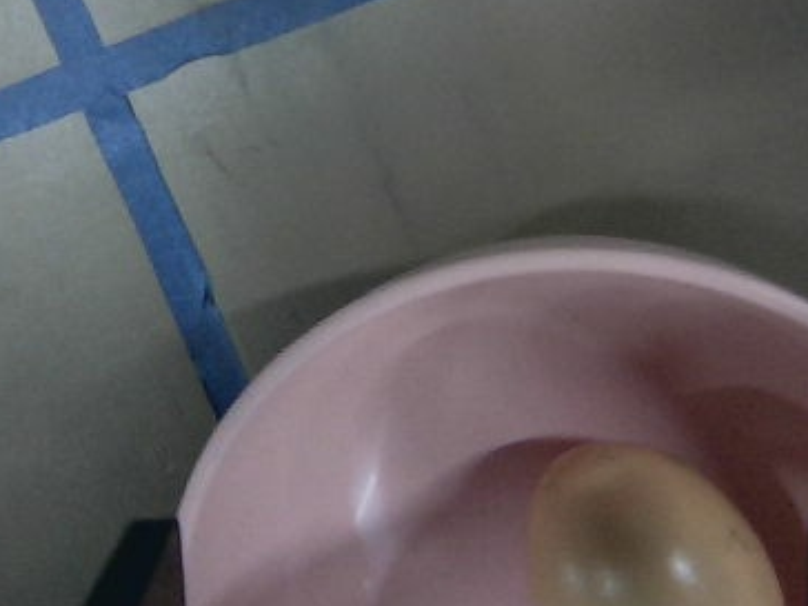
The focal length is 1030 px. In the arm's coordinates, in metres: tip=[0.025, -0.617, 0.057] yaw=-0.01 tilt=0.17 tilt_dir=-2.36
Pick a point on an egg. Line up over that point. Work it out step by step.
Egg: at (655, 593)
Going straight down, the gripper lands at: (497, 404)
Gap right in the picture ≈ 0.029 m
Gap up in the picture ≈ -0.022 m
Picture right, in the arm's axes = (cos(yaw), sin(yaw)) = (cos(-0.01), sin(-0.01)) = (1.000, -0.010)
Picture up, in the arm's axes = (-sin(yaw), cos(yaw)) = (0.010, 1.000)
Move = gap right × picture right + gap up × picture up = 0.029 × (1.000, -0.010) + (-0.022) × (0.010, 1.000) = (0.029, -0.022) m
New position = tip + move = (0.025, -0.617) + (0.029, -0.022) = (0.054, -0.639) m
Length of the move = √(0.029² + (-0.022)²) = 0.036 m
Lined up already (within 0.02 m)? 0.036 ≥ 0.02, so no
